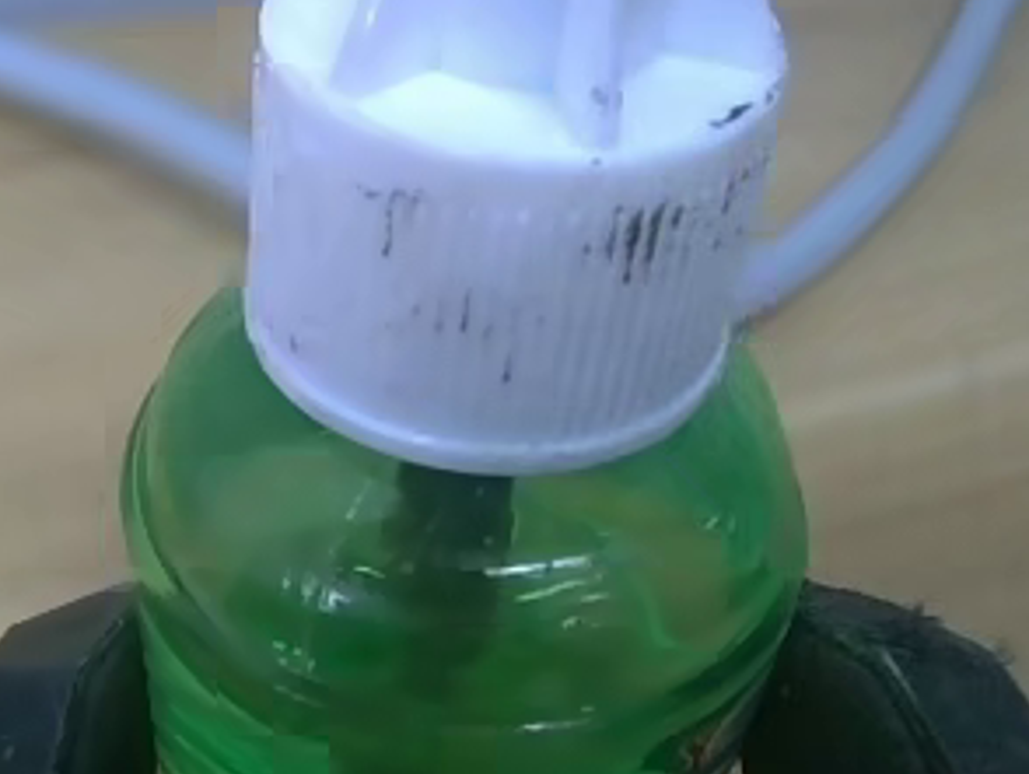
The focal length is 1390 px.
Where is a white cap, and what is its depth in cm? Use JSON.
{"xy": [519, 36], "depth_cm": 6.1}
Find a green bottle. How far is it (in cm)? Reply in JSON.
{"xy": [463, 509], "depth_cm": 7.2}
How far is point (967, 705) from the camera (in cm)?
7.1
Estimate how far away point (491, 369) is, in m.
0.07
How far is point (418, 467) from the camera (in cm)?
7.1
